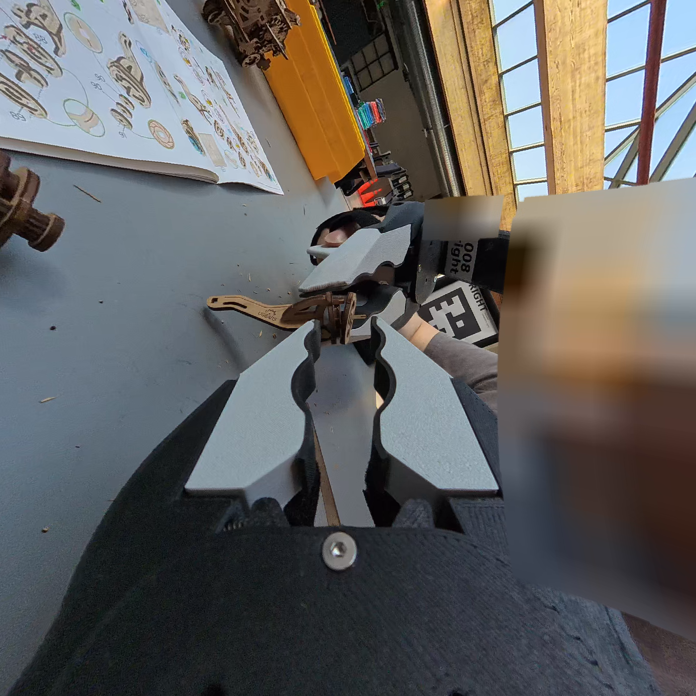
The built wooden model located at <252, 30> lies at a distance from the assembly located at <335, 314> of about 0.422 metres.
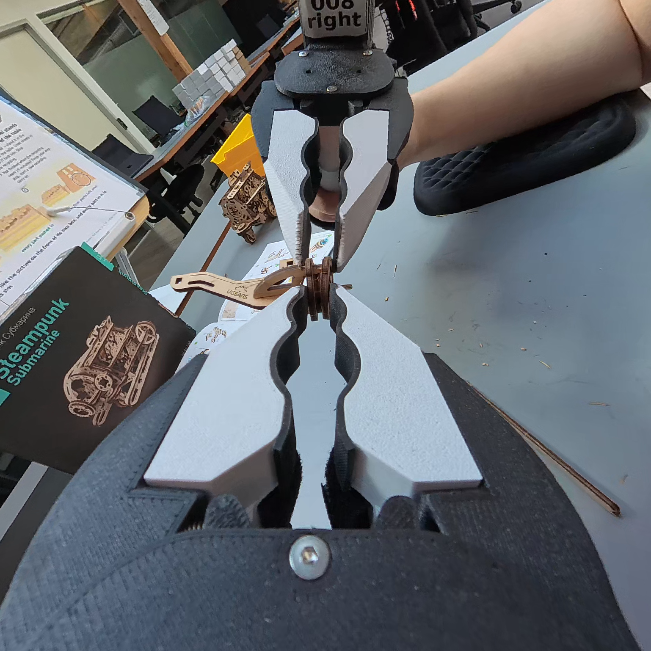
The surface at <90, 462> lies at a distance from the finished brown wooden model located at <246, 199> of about 0.515 metres.
